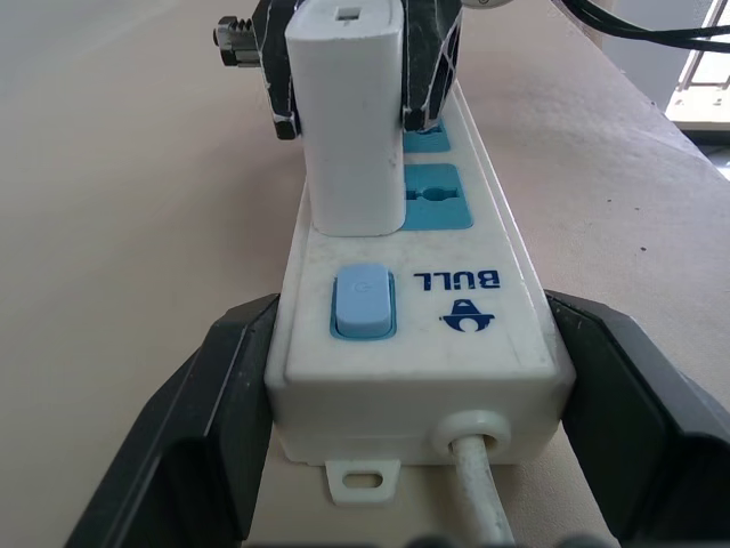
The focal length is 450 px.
the long white plastic power strip @ [456, 297] depth estimate - 9.1 cm
the pale blue rocker switch @ [361, 301] camera range - 8.7 cm
the small white cube-shaped plastic charger @ [349, 114] depth from viewpoint - 8.5 cm
